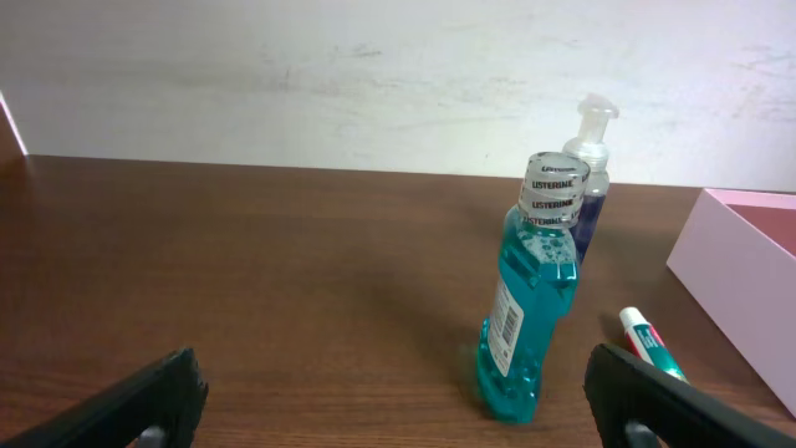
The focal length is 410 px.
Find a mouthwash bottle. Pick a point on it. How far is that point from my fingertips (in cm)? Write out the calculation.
Where the fingertips would meet: at (395, 367), depth ≈ 9.5 cm
Mouthwash bottle: at (537, 261), depth ≈ 20.4 cm
Forward = object depth - fingertip depth = 20.4 - 9.5 = 10.9 cm
Right of the fingertips ≈ 7.1 cm
Down from the fingertips ≈ -1.5 cm
Total distance = √(forward² + right² + down²) = √(10.9² + 7.1² + (-1.5)²) = 13.1 cm
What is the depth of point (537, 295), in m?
0.208
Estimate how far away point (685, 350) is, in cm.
33.4
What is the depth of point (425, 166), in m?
0.628
